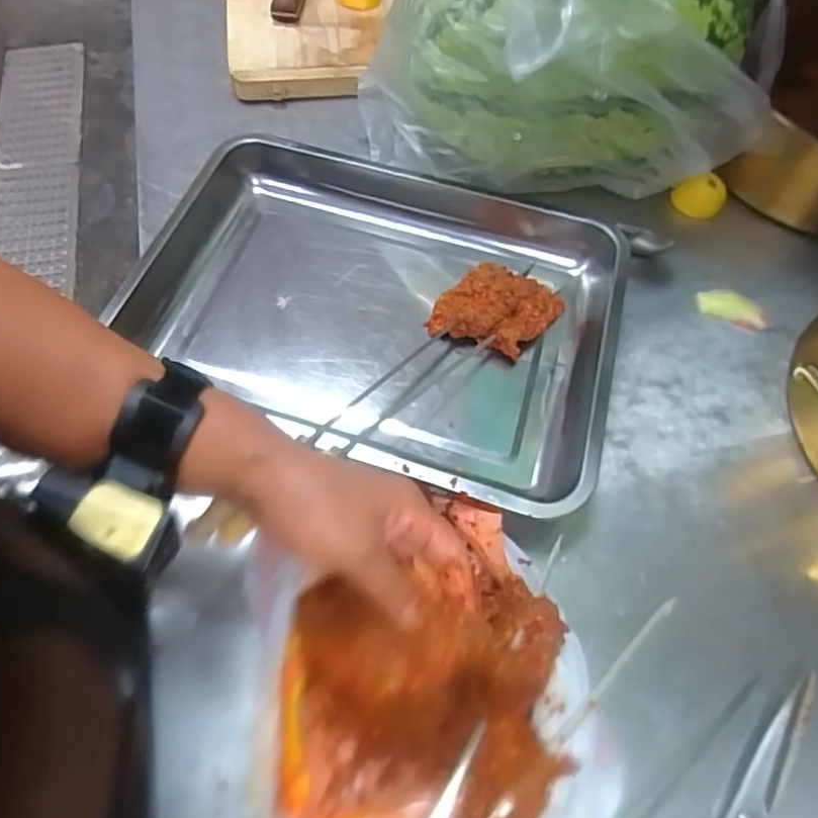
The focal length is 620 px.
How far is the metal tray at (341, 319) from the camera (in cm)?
53.9
